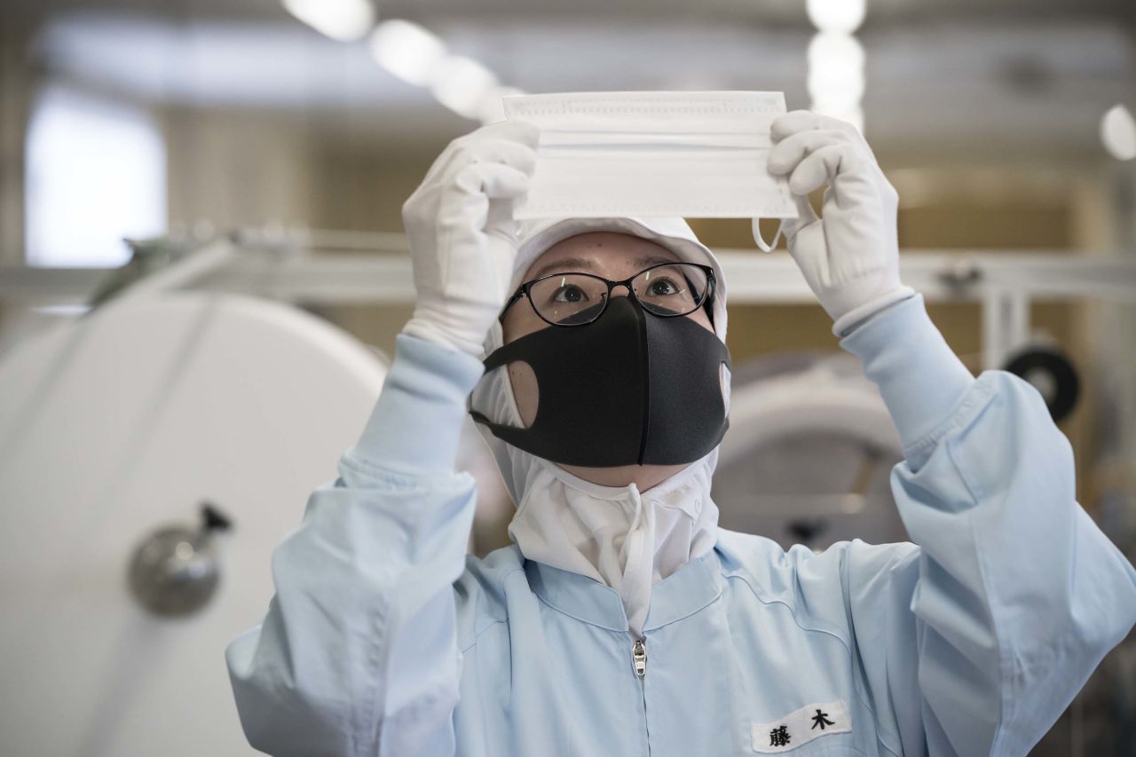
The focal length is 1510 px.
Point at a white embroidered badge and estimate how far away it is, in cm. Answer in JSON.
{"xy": [801, 728], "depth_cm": 92.8}
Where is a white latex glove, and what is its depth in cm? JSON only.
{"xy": [469, 233], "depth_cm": 88.9}
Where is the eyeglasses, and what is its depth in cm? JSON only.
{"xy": [596, 292], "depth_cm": 97.6}
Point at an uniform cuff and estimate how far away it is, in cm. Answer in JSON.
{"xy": [910, 367], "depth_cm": 88.2}
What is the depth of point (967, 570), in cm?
85.7
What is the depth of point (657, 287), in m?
0.99
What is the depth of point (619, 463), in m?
0.94
